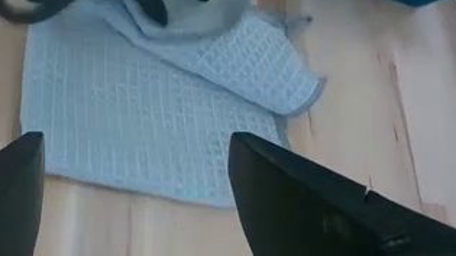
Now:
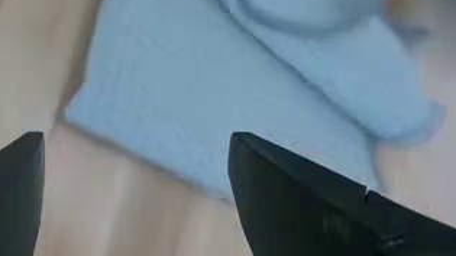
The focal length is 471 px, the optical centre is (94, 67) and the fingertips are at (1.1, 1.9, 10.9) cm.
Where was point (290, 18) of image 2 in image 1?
[186, 36]
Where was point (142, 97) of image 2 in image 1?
[76, 132]
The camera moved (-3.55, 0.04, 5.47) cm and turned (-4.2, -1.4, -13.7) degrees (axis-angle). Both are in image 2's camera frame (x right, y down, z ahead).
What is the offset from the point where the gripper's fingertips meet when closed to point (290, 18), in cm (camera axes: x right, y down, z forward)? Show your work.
Match in image 1: (186, 36)
Lens distortion: small
Corrected for the turn = (186, 36) rotated by (4.2, 1.4, 13.7) degrees = (207, 26)
Shift in x = 207 - 290 = -83 px
Pixels from centre = 207 - 94 = 113 px
Depth = (focal length * move right - pixels from centre * move ahead) / shift = (471 * (-3.55) - 113 * 5.47) / (-83) = (-1672.05 - 618.11) / (-83) = -2290.16 / (-83) = 27.6 cm
Right of the camera = (x - centre x) * depth / focal length = (290 - 94) * 27.6 / 471 = 11.5 cm
Down from the camera = (y - centre y) * depth / focal length = (18 - 67) * 27.6 / 471 = -2.9 cm
From the fingertips = (right, down, depth) - fingertips = (11.5, -2.9, 27.6) - (1.1, 1.9, 10.9) = (10.4, -4.8, 16.7) cm
Would closing now pinch that exact spot? no
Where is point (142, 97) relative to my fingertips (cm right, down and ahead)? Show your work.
Match in image 1: (76, 132)
Lens distortion: small
Corrected for the turn = (76, 132) rotated by (4.2, 1.4, 13.7) degrees = (77, 93)
Shift in x = 77 - 142 = -65 px
Pixels from centre = 77 - 94 = -17 px
Depth = (focal length * move right - pixels from centre * move ahead) / shift = (471 * (-3.55) - (-17) * 5.47) / (-65) = (-1672.05 - (-92.99)) / (-65) = -1579.06 / (-65) = 24.3 cm
Right of the camera = (x - centre x) * depth / focal length = (142 - 94) * 24.3 / 471 = 2.5 cm
Down from the camera = (y - centre y) * depth / focal length = (97 - 67) * 24.3 / 471 = 1.5 cm
From the fingertips = (right, down, depth) - fingertips = (2.5, 1.5, 24.3) - (1.1, 1.9, 10.9) = (1.4, -0.4, 13.4) cm
Would closing now pinch that exact spot? no
